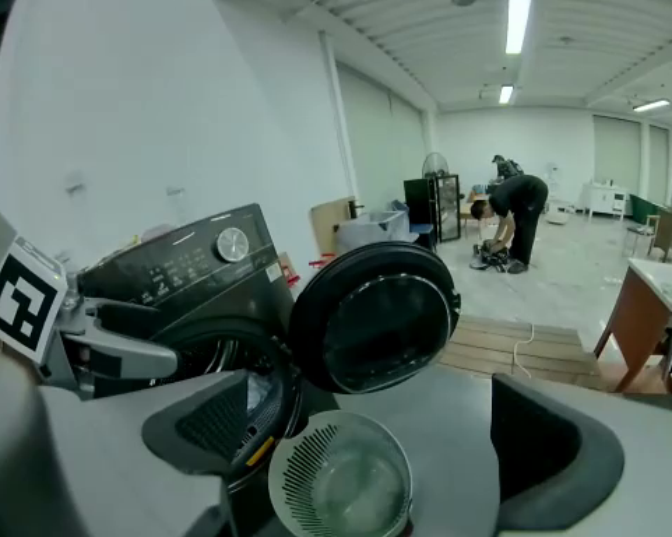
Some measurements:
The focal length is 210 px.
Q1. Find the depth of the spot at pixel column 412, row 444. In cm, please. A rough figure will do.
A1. It's 56 centimetres away.

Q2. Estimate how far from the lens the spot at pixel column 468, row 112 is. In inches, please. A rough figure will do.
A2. 148 inches.

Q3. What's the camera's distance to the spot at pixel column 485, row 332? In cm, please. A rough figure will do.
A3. About 105 centimetres from the camera.

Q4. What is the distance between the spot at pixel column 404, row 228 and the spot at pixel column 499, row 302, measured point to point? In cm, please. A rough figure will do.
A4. Looks like 107 centimetres.

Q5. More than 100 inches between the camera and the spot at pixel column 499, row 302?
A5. no

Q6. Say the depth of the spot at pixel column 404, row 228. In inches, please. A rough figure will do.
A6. Roughly 71 inches from the viewpoint.

